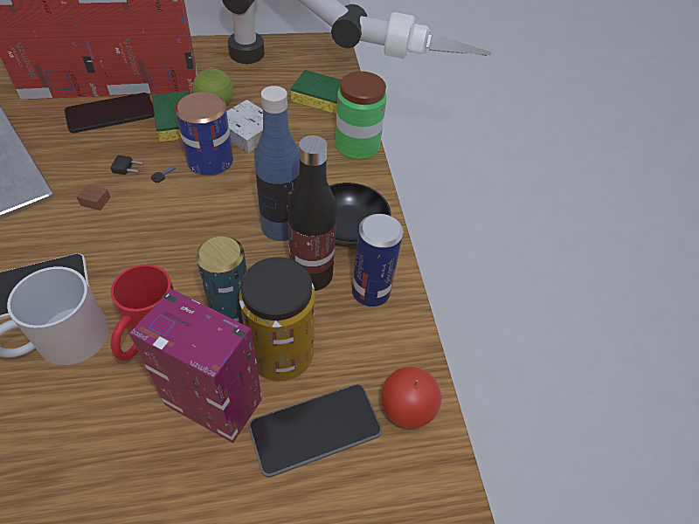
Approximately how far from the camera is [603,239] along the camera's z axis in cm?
169.8

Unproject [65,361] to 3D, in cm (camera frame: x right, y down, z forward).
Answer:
(-33.9, 11.8, 64.7)

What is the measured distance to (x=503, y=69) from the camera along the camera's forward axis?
2.262 m

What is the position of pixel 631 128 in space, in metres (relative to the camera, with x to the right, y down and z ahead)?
(1.071, -0.506, 2.063)

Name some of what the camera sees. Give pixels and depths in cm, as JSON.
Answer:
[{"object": "jar", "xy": [360, 114], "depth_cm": 84.0}, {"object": "box", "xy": [245, 125], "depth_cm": 90.9}, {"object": "phone", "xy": [314, 430], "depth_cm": 61.6}]

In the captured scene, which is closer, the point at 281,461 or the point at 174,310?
the point at 174,310

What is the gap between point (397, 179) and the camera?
1.809 meters

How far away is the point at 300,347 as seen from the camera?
1.991ft

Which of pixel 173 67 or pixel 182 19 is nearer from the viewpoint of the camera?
pixel 182 19

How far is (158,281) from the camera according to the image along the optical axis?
65.9cm

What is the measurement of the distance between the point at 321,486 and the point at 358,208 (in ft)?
1.359

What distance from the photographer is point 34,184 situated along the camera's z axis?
0.818 meters

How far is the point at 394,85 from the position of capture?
2.143 metres

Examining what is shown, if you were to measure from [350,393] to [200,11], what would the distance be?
91.2 centimetres

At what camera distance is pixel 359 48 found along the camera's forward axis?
7.522ft

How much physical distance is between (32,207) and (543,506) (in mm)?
1154

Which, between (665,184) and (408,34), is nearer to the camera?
(408,34)

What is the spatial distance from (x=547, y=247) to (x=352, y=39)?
3.243 feet
